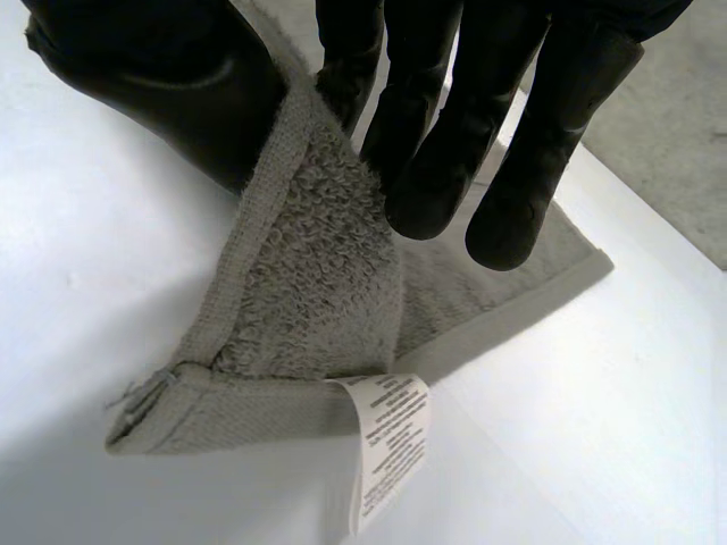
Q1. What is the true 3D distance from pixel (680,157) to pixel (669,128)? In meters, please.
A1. They're about 0.039 m apart.

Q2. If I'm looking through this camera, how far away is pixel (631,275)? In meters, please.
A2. 0.449 m or so.

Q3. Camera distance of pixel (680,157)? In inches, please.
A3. Estimated at 22.1 in.

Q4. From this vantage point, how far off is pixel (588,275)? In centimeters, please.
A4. It's 41.1 cm away.

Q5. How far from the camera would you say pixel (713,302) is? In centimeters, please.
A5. Around 50.3 cm.

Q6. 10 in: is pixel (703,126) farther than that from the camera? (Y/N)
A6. Y

